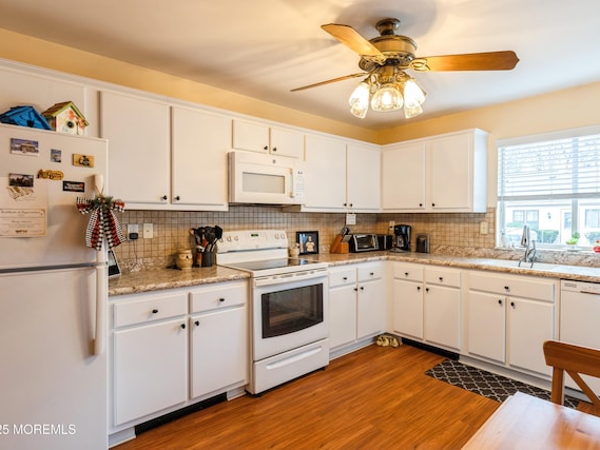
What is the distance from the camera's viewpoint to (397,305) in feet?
11.6

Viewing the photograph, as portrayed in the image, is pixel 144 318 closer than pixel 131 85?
Yes

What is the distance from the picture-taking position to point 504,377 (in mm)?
2786

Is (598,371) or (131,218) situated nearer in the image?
(598,371)

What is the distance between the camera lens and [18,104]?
1.92m

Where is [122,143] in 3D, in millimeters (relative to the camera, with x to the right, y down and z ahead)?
(-1164, -535, 2277)

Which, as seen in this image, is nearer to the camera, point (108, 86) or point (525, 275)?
point (108, 86)

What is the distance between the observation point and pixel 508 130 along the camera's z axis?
10.8 feet

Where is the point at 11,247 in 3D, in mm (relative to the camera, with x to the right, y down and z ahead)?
(-1284, 98, 1551)

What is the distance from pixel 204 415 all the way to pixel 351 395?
3.48 feet

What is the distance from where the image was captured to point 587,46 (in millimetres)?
2179

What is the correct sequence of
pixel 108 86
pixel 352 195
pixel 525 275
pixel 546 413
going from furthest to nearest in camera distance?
pixel 352 195 → pixel 525 275 → pixel 108 86 → pixel 546 413

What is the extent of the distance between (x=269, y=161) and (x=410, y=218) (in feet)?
6.77

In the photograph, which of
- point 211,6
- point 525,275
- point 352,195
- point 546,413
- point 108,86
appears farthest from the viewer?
point 352,195

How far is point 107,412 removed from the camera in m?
1.80

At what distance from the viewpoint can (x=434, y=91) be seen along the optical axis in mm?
3001

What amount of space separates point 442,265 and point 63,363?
2.88 m

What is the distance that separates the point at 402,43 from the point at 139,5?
4.81 ft

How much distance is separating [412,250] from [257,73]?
2.62 meters

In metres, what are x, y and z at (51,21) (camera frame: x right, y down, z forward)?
(-1.45, -1.19, 2.02)

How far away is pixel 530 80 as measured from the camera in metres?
2.73

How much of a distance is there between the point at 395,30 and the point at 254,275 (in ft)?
6.03

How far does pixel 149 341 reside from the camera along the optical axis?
209 cm
